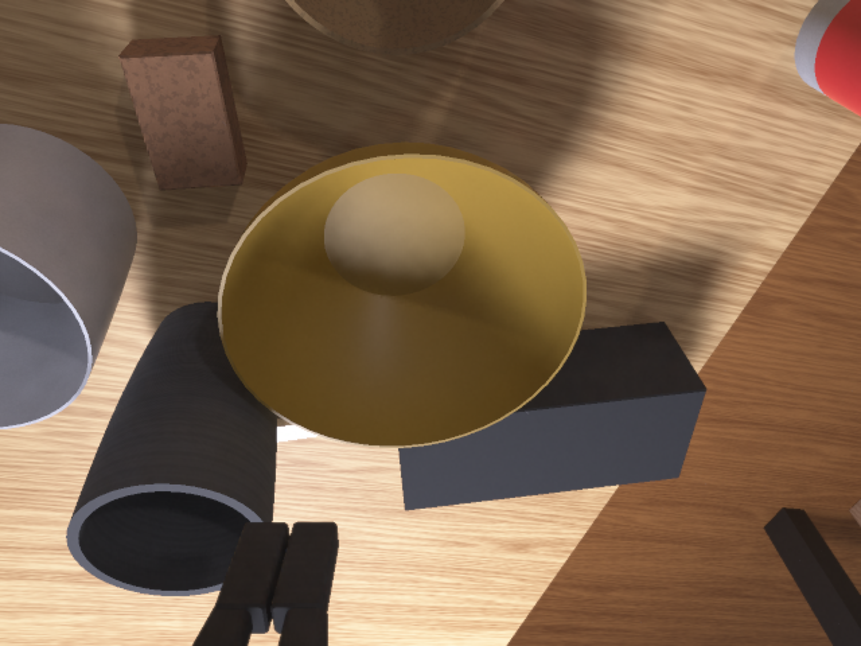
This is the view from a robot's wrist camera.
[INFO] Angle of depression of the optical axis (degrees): 51
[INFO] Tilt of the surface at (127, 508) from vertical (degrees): 1
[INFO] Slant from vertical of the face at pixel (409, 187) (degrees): 90
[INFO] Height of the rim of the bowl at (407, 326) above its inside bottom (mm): 64
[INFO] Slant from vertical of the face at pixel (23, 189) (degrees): 2
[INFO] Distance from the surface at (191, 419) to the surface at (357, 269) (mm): 101
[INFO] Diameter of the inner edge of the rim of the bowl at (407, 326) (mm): 136
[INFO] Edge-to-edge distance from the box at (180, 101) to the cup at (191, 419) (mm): 67
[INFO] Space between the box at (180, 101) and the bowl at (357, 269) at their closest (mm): 21
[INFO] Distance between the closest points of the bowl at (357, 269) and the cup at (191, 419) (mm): 9
